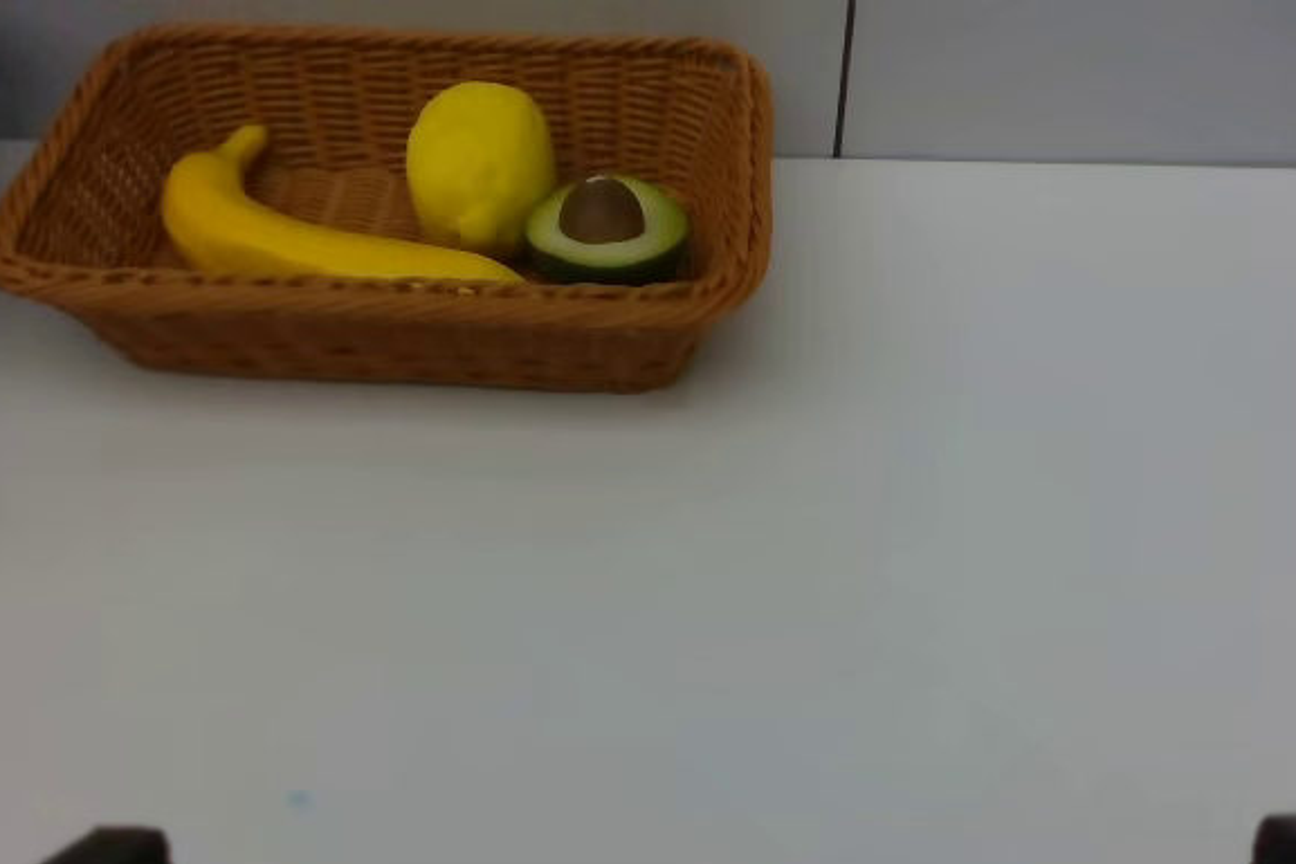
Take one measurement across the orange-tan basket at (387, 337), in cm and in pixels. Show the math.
Actual size ≈ 29.8 cm
Edges: (2, 197), (772, 219)
Size in pixels = sqrt((772 - 2)^2 + (219 - 197)^2) = 770 px
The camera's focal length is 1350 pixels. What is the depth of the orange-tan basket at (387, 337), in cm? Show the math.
Distance = focal length * actual size / size in pixels = 1350 * 29.8 / 770 = 52.2 cm
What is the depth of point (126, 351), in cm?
54.0
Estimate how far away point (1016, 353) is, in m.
0.568
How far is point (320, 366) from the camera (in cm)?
54.0
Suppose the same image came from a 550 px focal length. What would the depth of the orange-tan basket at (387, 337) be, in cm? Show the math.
Distance = focal length * actual size / size in pixels = 550 * 29.8 / 770 = 21.3 cm
